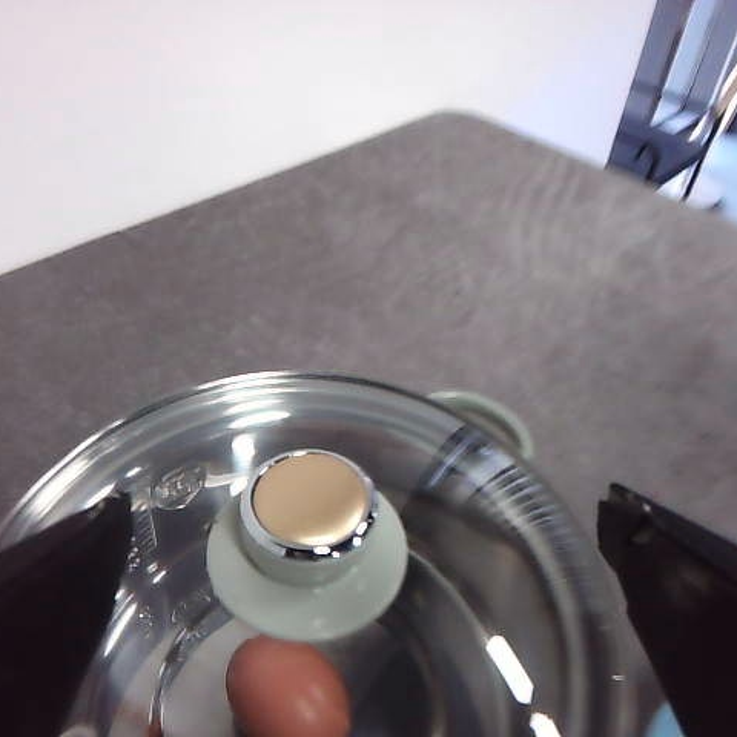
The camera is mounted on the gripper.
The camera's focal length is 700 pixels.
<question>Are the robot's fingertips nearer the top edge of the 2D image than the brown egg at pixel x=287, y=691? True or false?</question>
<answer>true</answer>
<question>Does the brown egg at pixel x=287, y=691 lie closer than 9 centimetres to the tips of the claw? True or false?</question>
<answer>false</answer>
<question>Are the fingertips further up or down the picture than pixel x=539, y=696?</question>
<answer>up</answer>
